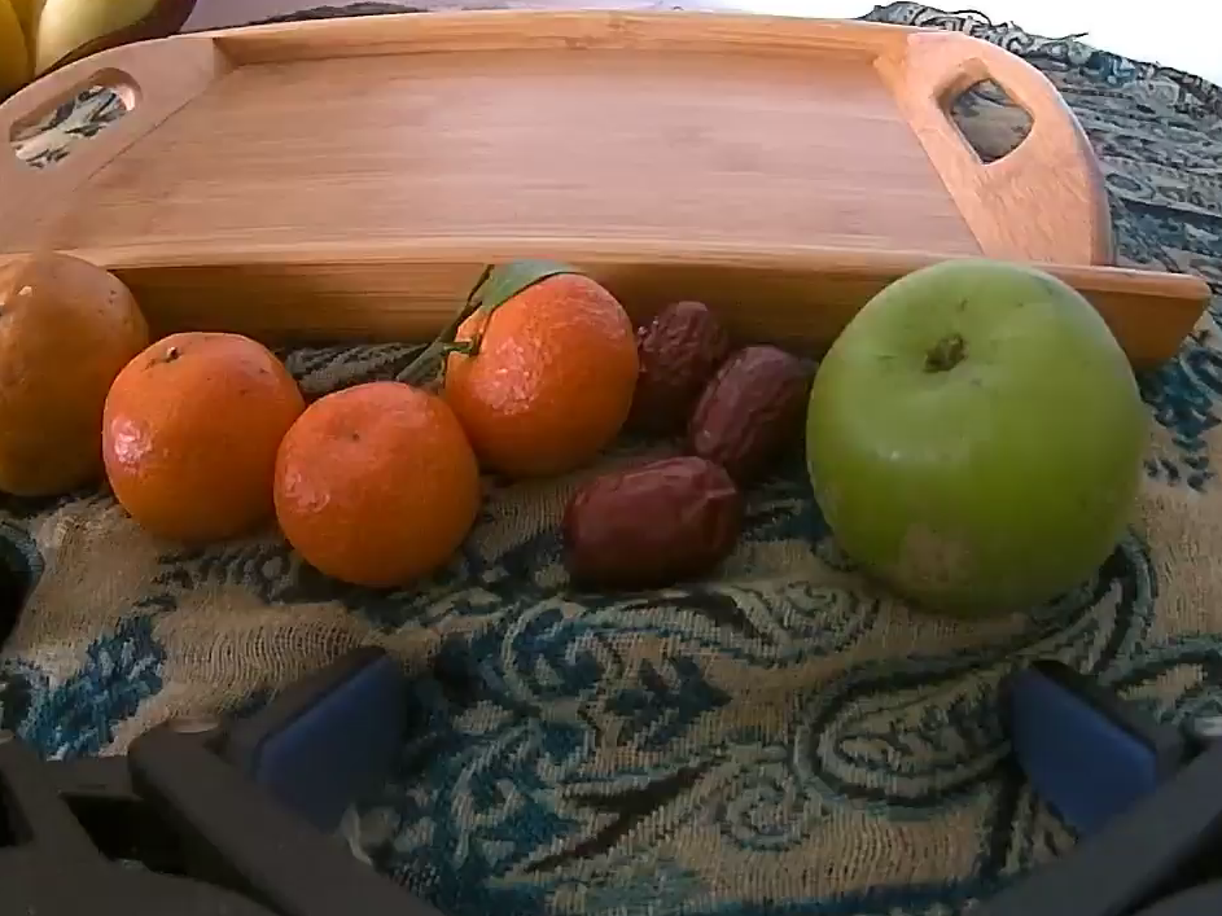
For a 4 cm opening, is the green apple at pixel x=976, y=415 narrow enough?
no
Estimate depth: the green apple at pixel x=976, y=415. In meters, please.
0.141
